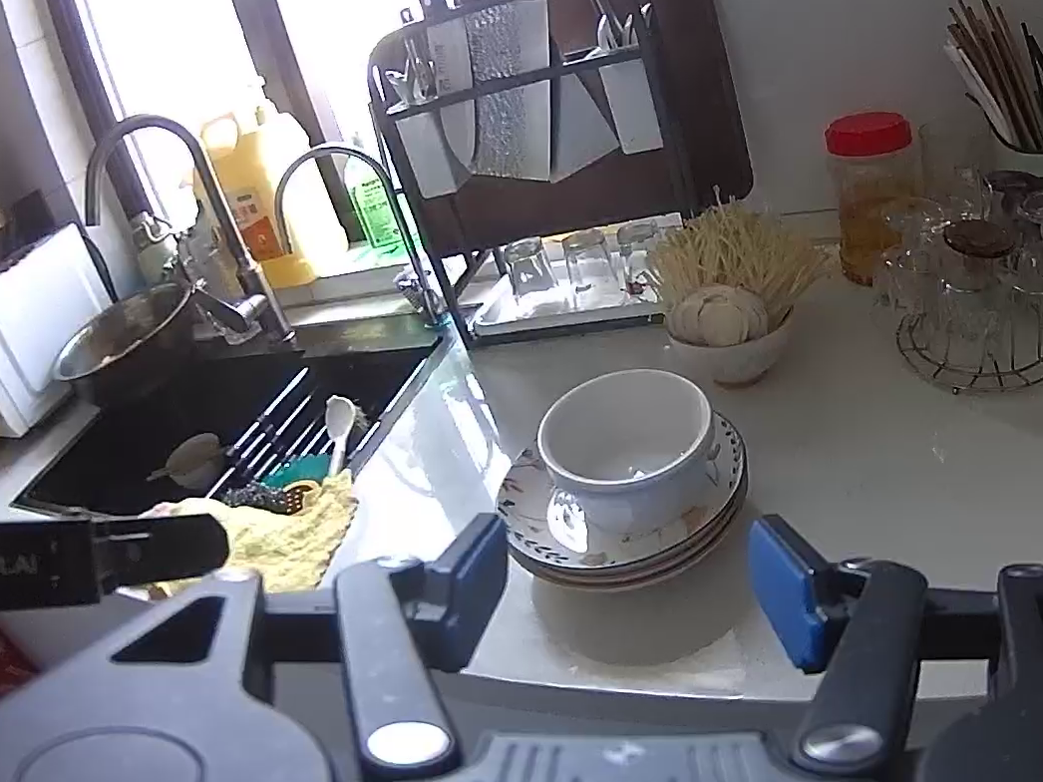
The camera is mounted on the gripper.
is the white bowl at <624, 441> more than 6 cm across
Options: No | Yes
Yes
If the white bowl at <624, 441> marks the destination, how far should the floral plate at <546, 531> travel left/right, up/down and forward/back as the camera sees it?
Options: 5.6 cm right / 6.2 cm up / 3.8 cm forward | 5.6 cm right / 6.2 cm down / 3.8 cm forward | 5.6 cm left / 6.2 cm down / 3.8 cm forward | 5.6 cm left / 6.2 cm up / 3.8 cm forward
5.6 cm right / 6.2 cm up / 3.8 cm forward
